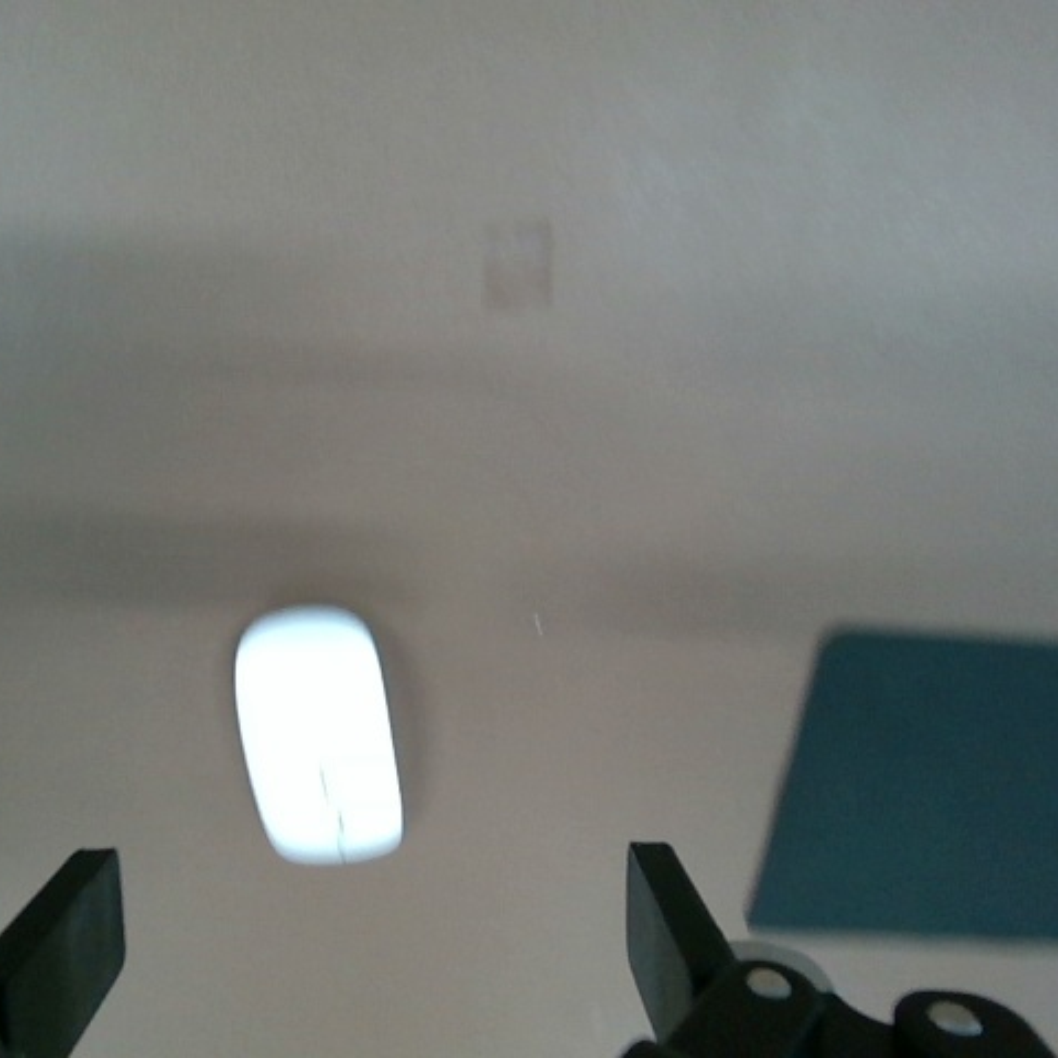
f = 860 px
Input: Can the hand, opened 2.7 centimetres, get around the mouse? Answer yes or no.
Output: No.
